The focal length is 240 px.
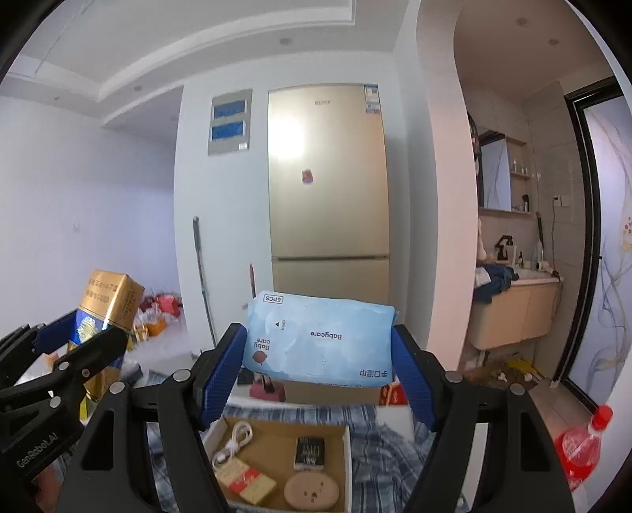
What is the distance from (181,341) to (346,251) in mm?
2039

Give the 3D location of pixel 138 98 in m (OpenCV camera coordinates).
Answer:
(-1.707, -1.599, 1.453)

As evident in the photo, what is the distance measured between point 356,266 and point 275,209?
427 millimetres

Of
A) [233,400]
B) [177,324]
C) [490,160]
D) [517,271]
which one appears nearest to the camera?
[233,400]

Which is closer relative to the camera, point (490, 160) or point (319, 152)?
point (319, 152)

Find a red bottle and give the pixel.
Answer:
(581, 446)

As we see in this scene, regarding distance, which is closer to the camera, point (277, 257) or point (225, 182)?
point (277, 257)

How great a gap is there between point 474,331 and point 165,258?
3618 millimetres

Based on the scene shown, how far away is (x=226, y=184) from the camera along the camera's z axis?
60.45 inches

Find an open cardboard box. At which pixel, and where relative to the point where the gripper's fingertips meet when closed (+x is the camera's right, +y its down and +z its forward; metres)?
(273,438), offset (-0.079, 0.286, 0.229)

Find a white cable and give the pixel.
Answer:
(233, 442)

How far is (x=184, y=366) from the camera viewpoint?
1.704 meters

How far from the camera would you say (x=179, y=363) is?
1.729 metres

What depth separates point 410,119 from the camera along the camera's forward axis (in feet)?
4.065

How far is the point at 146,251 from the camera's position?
2.640 metres

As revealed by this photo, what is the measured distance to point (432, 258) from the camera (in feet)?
3.696

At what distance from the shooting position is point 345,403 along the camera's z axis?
116.0 centimetres

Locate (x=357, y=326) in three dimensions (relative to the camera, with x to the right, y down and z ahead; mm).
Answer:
(20, 29, 109)

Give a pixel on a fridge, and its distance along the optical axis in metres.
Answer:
(328,197), 0.996 metres

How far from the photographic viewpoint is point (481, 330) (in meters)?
1.112

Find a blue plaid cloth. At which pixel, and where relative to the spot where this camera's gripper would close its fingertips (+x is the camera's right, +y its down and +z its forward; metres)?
[379, 434], offset (0.111, 0.260, 0.204)

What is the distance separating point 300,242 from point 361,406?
727 millimetres

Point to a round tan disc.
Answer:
[312,491]
